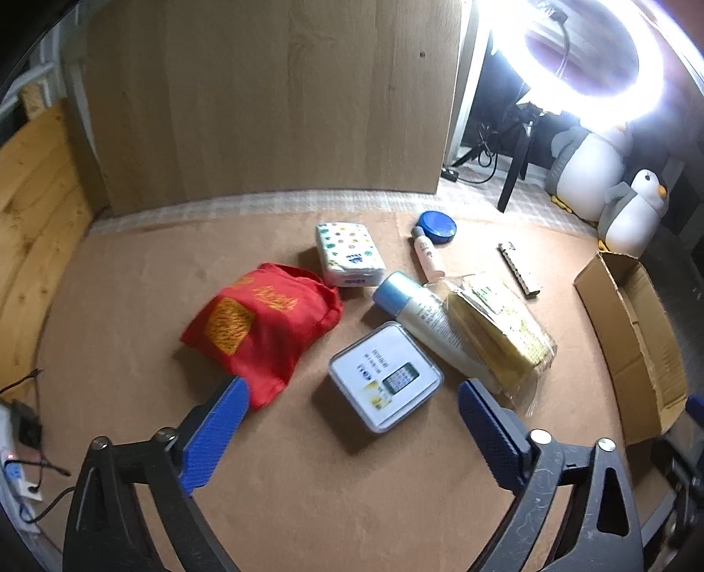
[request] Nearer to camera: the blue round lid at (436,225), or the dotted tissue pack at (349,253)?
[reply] Looks like the dotted tissue pack.
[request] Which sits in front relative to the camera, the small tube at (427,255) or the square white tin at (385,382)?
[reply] The square white tin sits closer.
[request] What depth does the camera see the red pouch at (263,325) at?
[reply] Looks like 19.2 cm.
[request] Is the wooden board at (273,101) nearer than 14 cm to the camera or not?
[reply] no
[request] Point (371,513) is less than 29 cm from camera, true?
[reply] yes
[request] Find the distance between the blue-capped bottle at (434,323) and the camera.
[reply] 22.0 cm or so.
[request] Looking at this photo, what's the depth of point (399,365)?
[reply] That's 20.2 cm.
